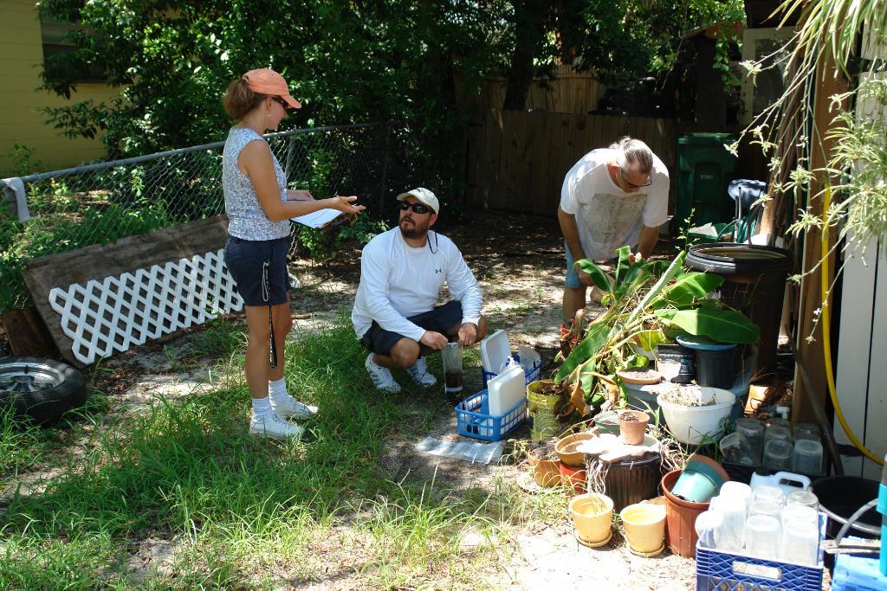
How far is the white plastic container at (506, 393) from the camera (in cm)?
437.5
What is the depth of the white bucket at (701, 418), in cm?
372.1
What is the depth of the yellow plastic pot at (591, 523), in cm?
340.4
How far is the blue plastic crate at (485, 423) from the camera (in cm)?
443.4
